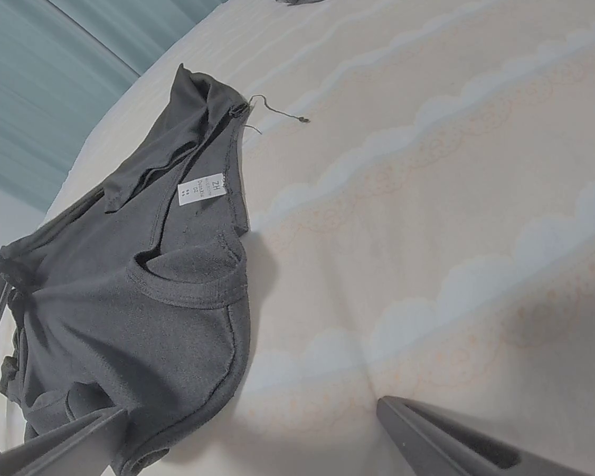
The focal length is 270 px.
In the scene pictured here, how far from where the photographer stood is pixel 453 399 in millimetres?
65

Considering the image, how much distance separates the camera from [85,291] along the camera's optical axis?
173 millimetres

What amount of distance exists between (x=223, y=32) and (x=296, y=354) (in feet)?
1.907

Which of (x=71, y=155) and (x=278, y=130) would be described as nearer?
(x=278, y=130)

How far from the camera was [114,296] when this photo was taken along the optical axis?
0.491 ft

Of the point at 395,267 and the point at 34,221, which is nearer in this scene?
the point at 395,267

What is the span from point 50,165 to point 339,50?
2.292 metres

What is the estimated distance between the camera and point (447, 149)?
0.108m

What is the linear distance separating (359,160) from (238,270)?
0.248 feet

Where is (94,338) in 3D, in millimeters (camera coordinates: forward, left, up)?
(139, 132, -64)

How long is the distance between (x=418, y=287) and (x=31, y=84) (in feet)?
6.799

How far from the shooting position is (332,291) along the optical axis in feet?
0.334

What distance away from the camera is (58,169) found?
5.078ft

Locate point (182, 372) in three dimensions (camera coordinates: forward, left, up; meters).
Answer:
(0.105, 0.050, -0.060)

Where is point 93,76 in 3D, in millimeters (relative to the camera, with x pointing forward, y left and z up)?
(1166, 1089, 964)

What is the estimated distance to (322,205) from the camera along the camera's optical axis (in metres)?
0.125

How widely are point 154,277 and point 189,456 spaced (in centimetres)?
8.9

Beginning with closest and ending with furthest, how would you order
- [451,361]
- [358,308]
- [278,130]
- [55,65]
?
1. [451,361]
2. [358,308]
3. [278,130]
4. [55,65]

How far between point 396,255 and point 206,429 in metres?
0.103

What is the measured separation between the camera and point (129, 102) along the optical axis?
69.3 cm

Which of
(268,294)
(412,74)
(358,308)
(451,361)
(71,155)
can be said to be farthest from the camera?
(71,155)

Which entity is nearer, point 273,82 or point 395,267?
point 395,267

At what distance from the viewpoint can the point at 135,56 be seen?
45.97 inches
